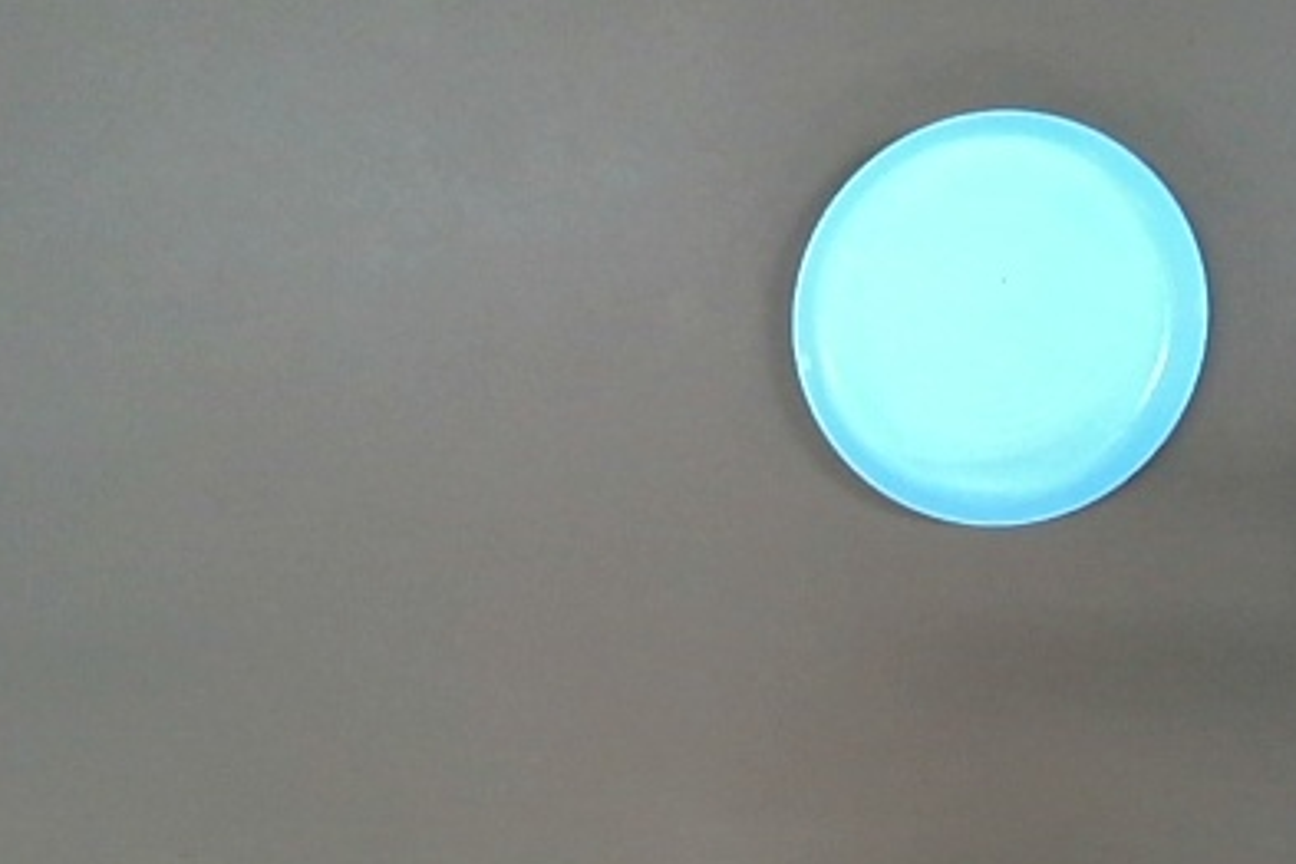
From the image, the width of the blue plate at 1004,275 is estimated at 18.6 cm.
